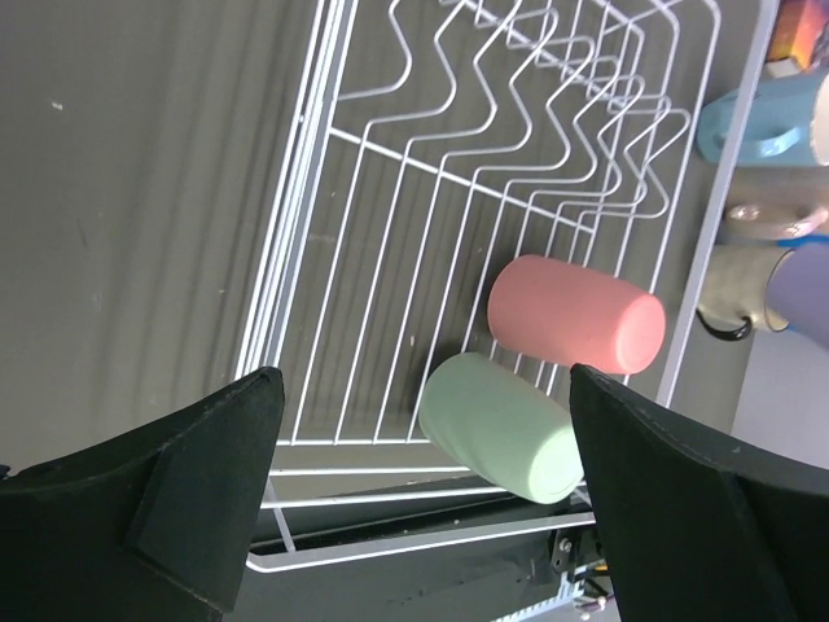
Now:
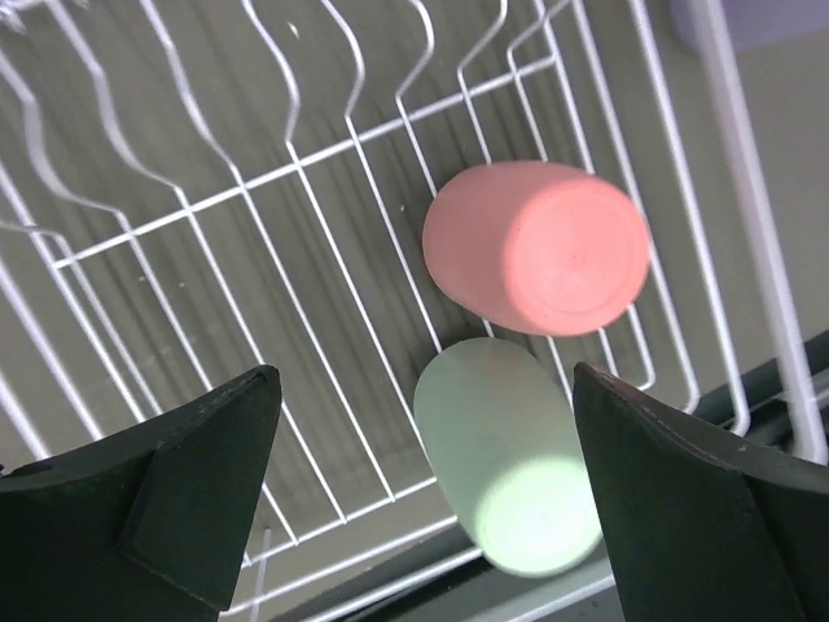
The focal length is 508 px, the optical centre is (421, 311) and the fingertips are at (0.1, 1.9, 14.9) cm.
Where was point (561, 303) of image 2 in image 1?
[628, 356]
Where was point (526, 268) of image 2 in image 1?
[623, 333]
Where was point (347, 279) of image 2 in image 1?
[417, 267]
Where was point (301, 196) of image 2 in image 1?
[427, 192]
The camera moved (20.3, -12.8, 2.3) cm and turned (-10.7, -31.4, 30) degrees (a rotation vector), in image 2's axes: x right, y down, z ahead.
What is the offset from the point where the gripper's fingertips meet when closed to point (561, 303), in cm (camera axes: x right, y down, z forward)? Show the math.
Same point in image 1: (628, 356)
Lens distortion: small
Without the rotation = (628, 356) rotated by (10.7, 31.4, -30) degrees = (1065, -16)
Disparity in x = 1065 - 561 = 504 px
Pixels from centre = 1065 - 421 = 644 px
Depth = (focal length * move right - pixels from centre * move ahead) / disparity = (508 * 20.3 - 644 * 2.3) / 504 = (10312.4 - 1481.2) / 504 = 8831.2 / 504 = 17.5 cm
Right of the camera = (x - centre x) * depth / focal length = (561 - 421) * 17.5 / 508 = 4.8 cm
Down from the camera = (y - centre y) * depth / focal length = (303 - 311) * 17.5 / 508 = -0.3 cm
Offset = (right, down, depth) - fingertips = (4.8, -0.3, 17.5) - (0.1, 1.9, 14.9) = (4.7, -2.2, 2.6) cm
Between the fingers? no
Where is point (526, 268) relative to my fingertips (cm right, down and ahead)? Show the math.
Same point in image 1: (623, 333)
Lens distortion: small
Without the rotation = (623, 333) rotated by (10.7, 31.4, -30) degrees = (1036, -42)
Disparity in x = 1036 - 526 = 510 px
Pixels from centre = 1036 - 421 = 615 px
Depth = (focal length * move right - pixels from centre * move ahead) / disparity = (508 * 20.3 - 615 * 2.3) / 510 = (10312.4 - 1414.5) / 510 = 8897.9 / 510 = 17.4 cm
Right of the camera = (x - centre x) * depth / focal length = (526 - 421) * 17.4 / 508 = 3.6 cm
Down from the camera = (y - centre y) * depth / focal length = (268 - 311) * 17.4 / 508 = -1.5 cm
Offset = (right, down, depth) - fingertips = (3.6, -1.5, 17.4) - (0.1, 1.9, 14.9) = (3.5, -3.4, 2.5) cm
Between the fingers? no
